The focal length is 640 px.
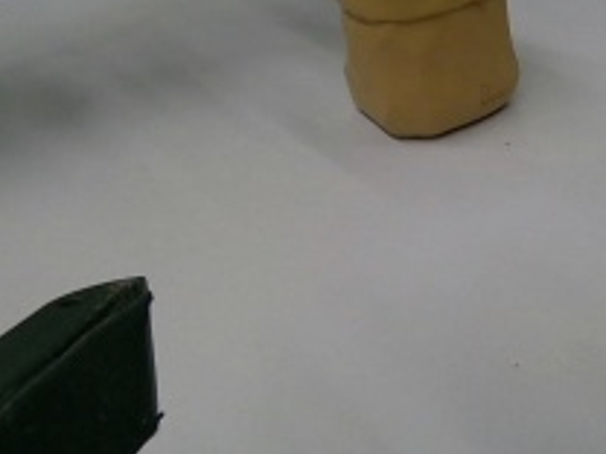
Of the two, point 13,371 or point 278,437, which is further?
point 278,437

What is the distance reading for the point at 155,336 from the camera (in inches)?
9.23

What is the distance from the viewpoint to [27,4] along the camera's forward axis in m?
0.562

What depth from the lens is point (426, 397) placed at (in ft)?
0.618

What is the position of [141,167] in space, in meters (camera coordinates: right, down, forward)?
(-0.077, -0.029, 0.326)

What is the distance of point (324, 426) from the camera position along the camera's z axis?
0.620 feet

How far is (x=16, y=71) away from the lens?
17.76 inches

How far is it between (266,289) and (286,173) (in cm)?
7.5

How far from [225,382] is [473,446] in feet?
0.270

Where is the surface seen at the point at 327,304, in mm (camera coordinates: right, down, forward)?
(9, 28, 228)

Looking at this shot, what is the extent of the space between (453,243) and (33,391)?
0.191 metres

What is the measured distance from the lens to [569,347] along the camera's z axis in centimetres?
19.0

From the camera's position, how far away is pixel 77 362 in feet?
0.246

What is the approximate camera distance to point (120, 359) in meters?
0.083

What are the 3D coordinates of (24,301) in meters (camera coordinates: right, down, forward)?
(-0.106, 0.029, 0.263)

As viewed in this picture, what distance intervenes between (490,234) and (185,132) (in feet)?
0.586

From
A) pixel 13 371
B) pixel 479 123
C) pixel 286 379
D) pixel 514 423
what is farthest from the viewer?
pixel 479 123

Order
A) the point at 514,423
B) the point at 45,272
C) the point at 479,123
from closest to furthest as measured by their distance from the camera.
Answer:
the point at 514,423 → the point at 45,272 → the point at 479,123

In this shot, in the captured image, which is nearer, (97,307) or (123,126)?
(97,307)

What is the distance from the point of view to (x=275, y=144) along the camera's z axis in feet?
1.047

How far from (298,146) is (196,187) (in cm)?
5.2

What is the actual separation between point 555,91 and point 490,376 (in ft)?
0.603

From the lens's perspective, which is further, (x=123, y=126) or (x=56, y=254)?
(x=123, y=126)
